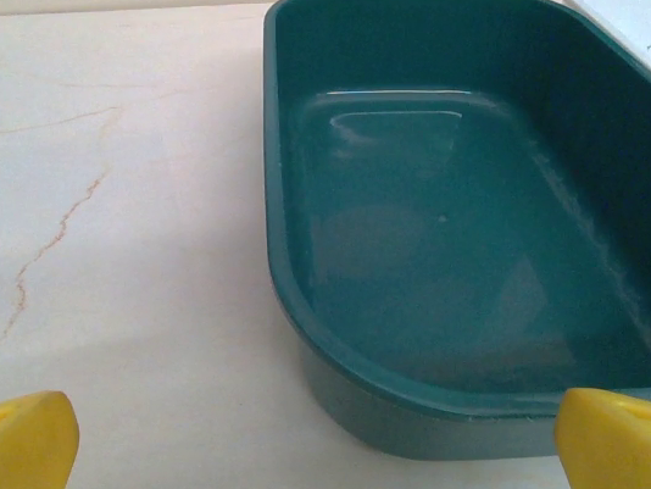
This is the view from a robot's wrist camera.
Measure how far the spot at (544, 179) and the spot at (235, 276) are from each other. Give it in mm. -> 167 mm.
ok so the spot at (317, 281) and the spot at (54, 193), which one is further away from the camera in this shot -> The spot at (54, 193).
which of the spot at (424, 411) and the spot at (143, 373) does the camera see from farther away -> The spot at (143, 373).
